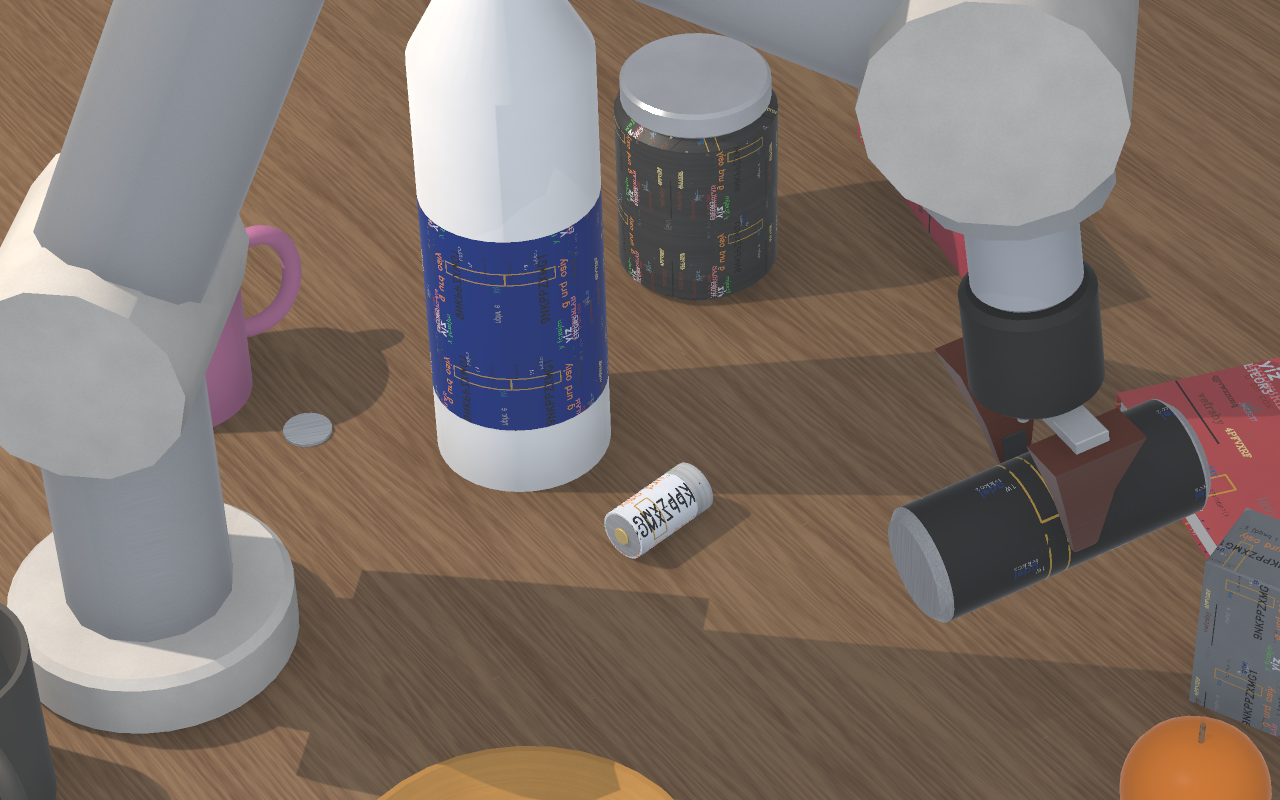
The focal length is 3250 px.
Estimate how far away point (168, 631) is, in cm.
148.9
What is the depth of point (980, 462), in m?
1.62
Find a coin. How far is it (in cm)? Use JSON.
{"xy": [307, 429], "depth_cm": 165.3}
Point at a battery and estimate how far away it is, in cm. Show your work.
Position in the image: (658, 510)
Endpoints: (612, 543), (705, 477)
Size in the image = √((705 − 612)² + (543 − 477)²) = 114 px
Physical size ≈ 5.6 cm
Depth = focal length × physical size ÷ size in the image = 3250 × 5.6 ÷ 114 = 159.6 cm
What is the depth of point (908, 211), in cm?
178.6
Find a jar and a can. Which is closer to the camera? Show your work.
Jar: at (696, 166), depth ≈ 166.7 cm
Can: at (1023, 526), depth ≈ 137.3 cm
Depths: 137.3 < 166.7
Answer: can
